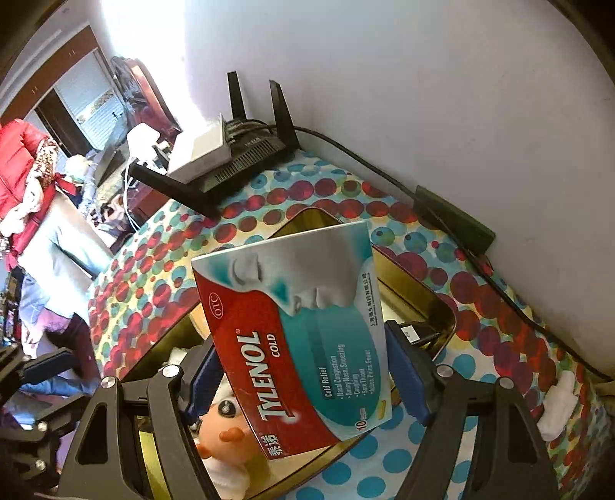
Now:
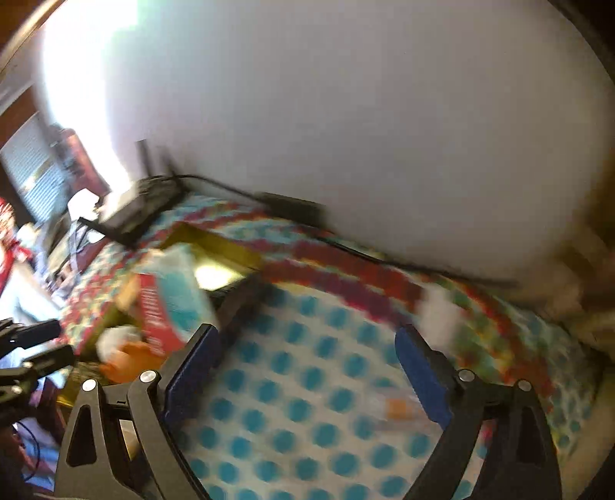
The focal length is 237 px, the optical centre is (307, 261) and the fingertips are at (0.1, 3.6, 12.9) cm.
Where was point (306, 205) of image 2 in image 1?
[474, 225]
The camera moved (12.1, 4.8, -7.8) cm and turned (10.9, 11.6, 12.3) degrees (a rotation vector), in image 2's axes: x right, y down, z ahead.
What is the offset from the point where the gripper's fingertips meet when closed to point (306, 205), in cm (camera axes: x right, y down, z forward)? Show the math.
Same point in image 1: (474, 225)
Lens distortion: too large to triangulate
Depth ≈ 30.1 cm
Right of the camera ≈ 0.0 cm
Down from the camera ≈ -7.3 cm
Offset = (right, down, depth) - fingertips = (0.0, -7.3, 30.1) - (0.1, 3.6, 12.9) = (-0.1, -10.9, 17.2) cm
Between the fingers? no
